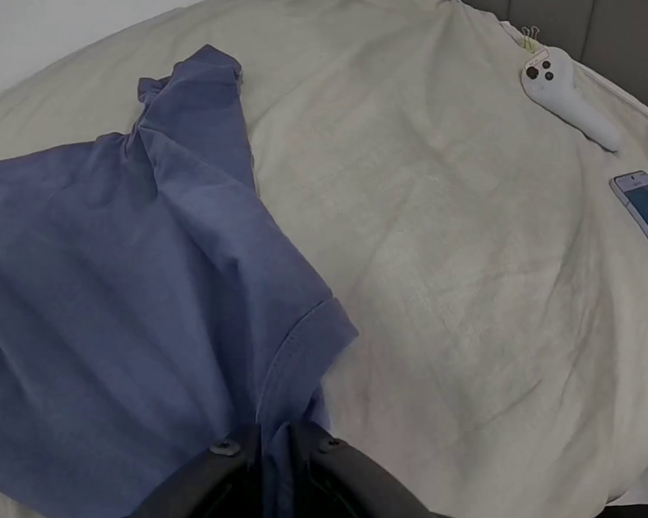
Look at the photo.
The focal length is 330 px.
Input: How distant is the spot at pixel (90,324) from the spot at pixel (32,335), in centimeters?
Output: It comes to 4.5 centimeters.
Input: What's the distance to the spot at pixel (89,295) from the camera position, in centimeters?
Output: 15.8 centimeters.
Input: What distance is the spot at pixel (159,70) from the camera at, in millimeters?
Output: It's about 349 millimeters away.
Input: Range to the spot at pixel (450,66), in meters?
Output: About 0.299 meters.
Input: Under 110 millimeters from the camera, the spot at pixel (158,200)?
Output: No
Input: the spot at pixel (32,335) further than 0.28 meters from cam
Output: No
